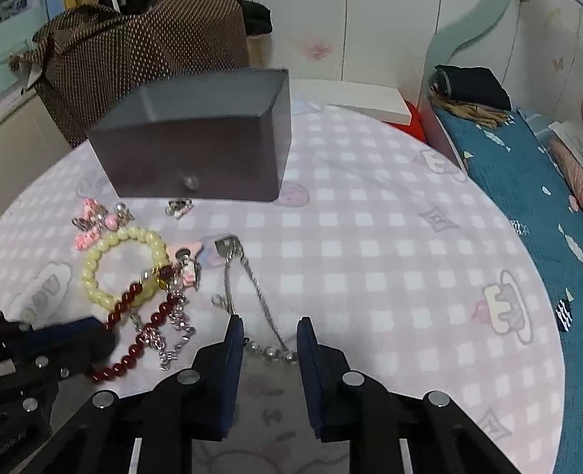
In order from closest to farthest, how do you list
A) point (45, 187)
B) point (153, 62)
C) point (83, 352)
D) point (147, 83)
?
1. point (83, 352)
2. point (147, 83)
3. point (45, 187)
4. point (153, 62)

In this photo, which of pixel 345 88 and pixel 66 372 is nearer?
pixel 66 372

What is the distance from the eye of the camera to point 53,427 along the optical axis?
0.298 ft

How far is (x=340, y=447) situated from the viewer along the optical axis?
0.101m

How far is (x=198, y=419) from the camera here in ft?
0.197

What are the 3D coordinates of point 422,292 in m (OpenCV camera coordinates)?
(0.077, 0.031, 0.151)

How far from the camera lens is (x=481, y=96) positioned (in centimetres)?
81.7

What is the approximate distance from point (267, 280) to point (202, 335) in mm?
47

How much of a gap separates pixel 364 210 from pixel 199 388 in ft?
0.515

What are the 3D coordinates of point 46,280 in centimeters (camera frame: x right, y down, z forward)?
(-18.9, 3.1, 15.7)

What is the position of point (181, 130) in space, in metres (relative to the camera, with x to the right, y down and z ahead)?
(-0.066, -0.067, 0.157)

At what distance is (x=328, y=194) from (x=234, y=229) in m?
0.071

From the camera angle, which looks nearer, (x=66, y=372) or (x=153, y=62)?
(x=66, y=372)

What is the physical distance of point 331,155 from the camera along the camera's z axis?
23.5 centimetres

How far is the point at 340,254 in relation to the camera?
0.170m

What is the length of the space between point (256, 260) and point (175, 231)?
2.53 inches

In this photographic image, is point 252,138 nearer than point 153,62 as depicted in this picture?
Yes

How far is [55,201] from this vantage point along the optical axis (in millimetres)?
218

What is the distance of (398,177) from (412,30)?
1.173 meters

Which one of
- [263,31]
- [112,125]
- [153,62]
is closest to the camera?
[112,125]

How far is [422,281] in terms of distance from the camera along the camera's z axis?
156 mm

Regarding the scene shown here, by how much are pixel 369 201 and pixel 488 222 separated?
0.337 feet

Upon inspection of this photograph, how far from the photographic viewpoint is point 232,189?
0.633 feet
